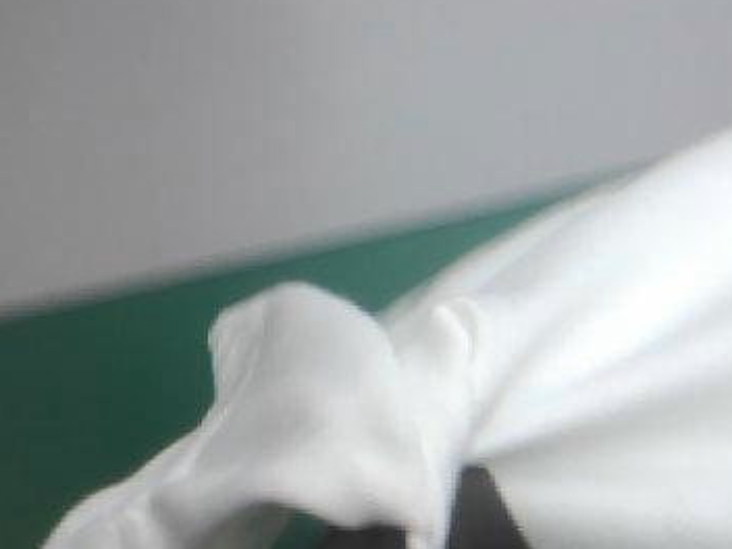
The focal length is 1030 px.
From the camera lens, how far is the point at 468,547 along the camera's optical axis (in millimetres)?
95

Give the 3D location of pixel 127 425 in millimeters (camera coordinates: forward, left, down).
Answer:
(431, 98, 62)

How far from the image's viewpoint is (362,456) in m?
0.111

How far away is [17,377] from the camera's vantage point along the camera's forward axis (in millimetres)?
452

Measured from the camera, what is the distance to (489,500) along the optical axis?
106mm

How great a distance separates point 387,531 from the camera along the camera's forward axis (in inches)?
3.93

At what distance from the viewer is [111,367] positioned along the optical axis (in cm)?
44.9

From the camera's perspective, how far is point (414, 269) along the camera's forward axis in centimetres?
46.2

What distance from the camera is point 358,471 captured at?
0.110 m

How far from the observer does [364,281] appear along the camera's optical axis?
462 mm
